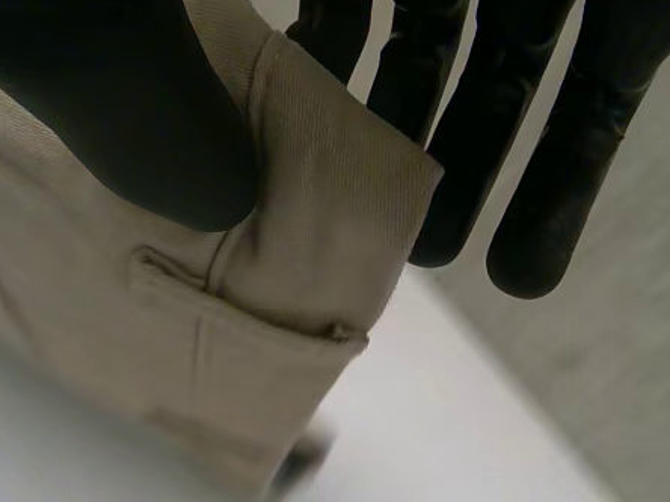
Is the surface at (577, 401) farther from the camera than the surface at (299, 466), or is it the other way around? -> the surface at (577, 401)
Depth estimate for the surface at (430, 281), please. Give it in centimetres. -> approximately 78.7 centimeters
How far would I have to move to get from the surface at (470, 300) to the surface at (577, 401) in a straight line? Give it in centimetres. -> approximately 17.4 centimeters
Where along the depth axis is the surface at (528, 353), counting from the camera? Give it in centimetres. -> approximately 70.7 centimeters
